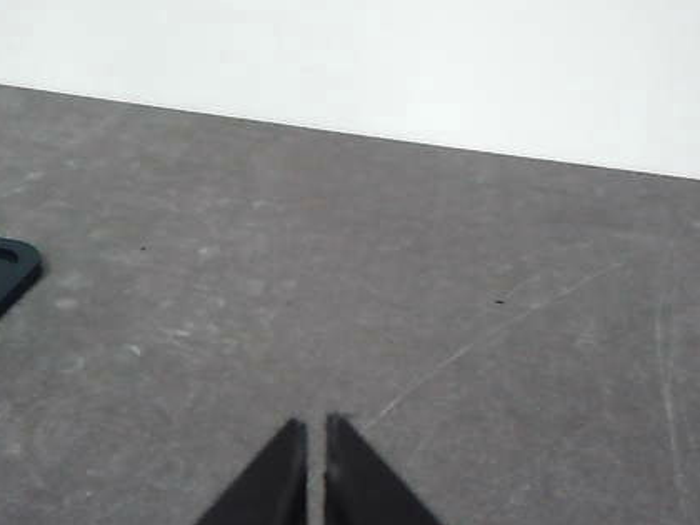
camera proximity pixel 67,225 vs pixel 225,494: pixel 225,494
